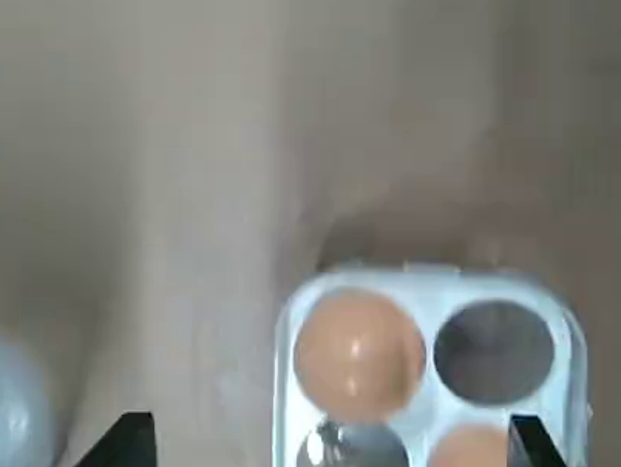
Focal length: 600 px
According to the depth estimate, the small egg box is two hundred seventeen millimetres from the camera.
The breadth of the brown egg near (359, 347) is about forty-one millimetres.
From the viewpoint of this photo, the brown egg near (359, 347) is one hundred eighty-nine millimetres away.
